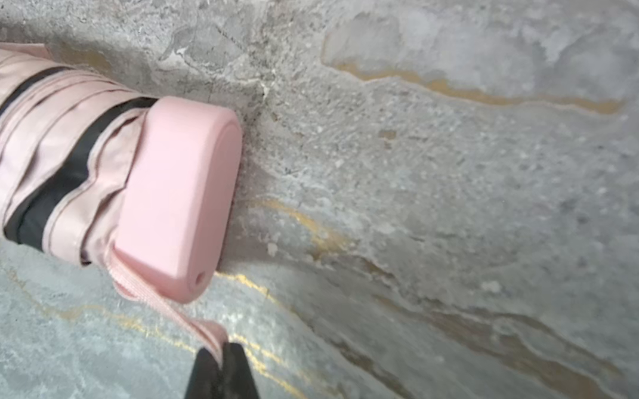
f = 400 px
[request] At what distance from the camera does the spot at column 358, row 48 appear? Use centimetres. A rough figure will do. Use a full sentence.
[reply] From the lens, the spot at column 358, row 48 is about 12 centimeters away.
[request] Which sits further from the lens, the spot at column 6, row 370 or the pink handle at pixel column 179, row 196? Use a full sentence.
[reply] In terms of distance to the camera, between the pink handle at pixel column 179, row 196 and the spot at column 6, row 370 the larger belongs to the spot at column 6, row 370.
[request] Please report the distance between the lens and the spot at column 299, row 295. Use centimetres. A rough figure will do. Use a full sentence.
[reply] The camera depth at the spot at column 299, row 295 is 13 centimeters.
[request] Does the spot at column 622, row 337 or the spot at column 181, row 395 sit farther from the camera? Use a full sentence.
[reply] Between the spot at column 622, row 337 and the spot at column 181, row 395, the greater distance from the camera belongs to the spot at column 181, row 395.
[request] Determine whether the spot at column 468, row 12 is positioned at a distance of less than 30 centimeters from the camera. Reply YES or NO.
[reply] YES.
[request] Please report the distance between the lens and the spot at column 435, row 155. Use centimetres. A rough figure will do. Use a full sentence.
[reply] The distance between the lens and the spot at column 435, row 155 is 12 centimeters.
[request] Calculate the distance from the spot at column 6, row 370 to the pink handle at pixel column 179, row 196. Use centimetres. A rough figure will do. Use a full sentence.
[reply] The spot at column 6, row 370 and the pink handle at pixel column 179, row 196 sit about 13 centimeters from each other.
